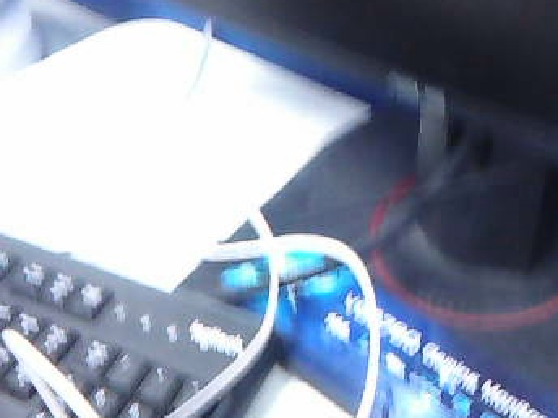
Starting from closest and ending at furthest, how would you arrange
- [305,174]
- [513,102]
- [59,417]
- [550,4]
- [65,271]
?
1. [550,4]
2. [513,102]
3. [59,417]
4. [65,271]
5. [305,174]

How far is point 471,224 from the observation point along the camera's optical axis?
1.214ft

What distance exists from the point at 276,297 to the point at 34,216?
193 mm

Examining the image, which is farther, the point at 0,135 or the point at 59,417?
the point at 0,135

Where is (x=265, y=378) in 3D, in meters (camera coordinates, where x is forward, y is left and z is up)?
(0.362, 0.006, -0.081)

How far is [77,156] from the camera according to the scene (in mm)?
531

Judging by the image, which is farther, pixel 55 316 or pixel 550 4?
pixel 55 316

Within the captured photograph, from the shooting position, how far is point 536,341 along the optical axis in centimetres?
35.3

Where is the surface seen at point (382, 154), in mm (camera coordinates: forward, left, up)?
(476, -67, 35)

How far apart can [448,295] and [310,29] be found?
0.15 metres

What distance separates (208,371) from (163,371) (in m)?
0.02

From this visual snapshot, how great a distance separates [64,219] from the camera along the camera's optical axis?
0.48 metres

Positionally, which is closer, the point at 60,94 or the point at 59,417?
the point at 59,417

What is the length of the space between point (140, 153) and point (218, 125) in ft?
0.20

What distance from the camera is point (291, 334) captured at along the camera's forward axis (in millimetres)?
376

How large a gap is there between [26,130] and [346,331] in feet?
1.03

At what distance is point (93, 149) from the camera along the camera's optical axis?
536 mm

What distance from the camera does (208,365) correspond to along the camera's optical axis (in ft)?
1.15

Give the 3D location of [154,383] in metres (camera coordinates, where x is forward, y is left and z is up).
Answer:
(0.346, 0.055, -0.079)

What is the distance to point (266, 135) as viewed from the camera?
1.754ft

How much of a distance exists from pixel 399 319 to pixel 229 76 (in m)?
0.29

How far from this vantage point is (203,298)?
0.38 m

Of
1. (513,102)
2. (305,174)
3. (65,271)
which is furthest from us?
(305,174)
